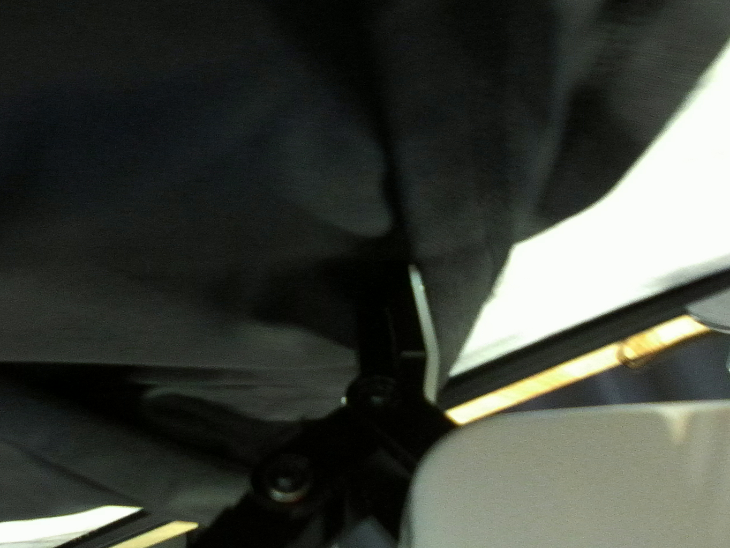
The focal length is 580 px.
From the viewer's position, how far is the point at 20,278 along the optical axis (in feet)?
0.377

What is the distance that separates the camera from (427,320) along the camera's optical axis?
12.3cm

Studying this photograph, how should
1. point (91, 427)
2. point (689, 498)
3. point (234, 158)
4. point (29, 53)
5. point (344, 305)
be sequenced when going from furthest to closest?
point (91, 427), point (344, 305), point (234, 158), point (29, 53), point (689, 498)

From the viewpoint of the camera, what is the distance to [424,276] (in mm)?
153

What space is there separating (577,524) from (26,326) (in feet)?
0.383

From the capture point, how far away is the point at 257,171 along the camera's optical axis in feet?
0.390

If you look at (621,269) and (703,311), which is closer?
(621,269)

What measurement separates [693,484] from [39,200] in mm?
115

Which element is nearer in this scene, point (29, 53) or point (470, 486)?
point (470, 486)

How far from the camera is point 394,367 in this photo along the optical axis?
110 mm

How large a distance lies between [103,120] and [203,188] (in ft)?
0.073

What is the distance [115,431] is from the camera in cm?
17.7

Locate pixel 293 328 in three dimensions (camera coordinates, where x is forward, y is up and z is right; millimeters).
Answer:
(145, -14, -18)

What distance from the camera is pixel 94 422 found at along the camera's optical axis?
0.174 m

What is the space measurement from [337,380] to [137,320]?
0.269 ft

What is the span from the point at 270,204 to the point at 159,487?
11.2cm

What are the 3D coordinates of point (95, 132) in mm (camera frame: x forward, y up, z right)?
(105, 26, -50)

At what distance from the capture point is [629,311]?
291 millimetres

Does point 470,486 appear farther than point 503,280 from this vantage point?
No

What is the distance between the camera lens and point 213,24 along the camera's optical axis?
0.321ft

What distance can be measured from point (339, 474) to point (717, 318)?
257 millimetres

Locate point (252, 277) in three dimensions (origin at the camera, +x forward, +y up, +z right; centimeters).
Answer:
(13.4, -0.1, -2.6)

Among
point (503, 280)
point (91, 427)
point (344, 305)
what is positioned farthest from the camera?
point (503, 280)
